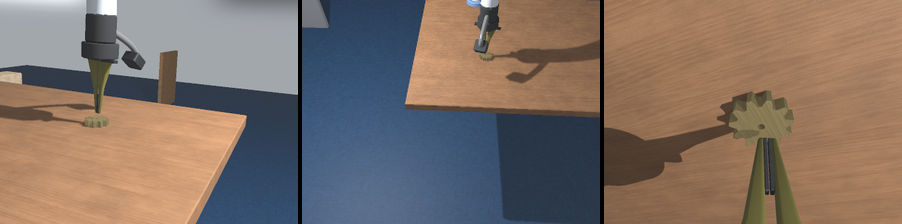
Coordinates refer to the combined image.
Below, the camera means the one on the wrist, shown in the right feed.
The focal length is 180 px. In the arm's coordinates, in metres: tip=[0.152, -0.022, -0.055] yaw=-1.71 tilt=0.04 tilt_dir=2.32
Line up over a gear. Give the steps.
Gear: at (763, 115)
Going straight down, the gripper lands at: (766, 128)
Gap right in the image ≈ -0.004 m
Gap up in the image ≈ 0.012 m
Image right, in the arm's axes = (cos(yaw), sin(yaw)) = (cos(-1.71), sin(-1.71)) = (-0.139, -0.990)
Image up, in the arm's axes = (-sin(yaw), cos(yaw)) = (0.990, -0.139)
Move = gap right × image right + gap up × image up = -0.004 × (-0.139, -0.990) + 0.012 × (0.990, -0.139) = (0.012, 0.002) m
New position = tip + move = (0.152, -0.022) + (0.012, 0.002) = (0.164, -0.020) m
Length of the move = √(0.012² + 0.002²) = 0.012 m
Lined up already (within 0.02 m)? 0.012 < 0.02, so yes
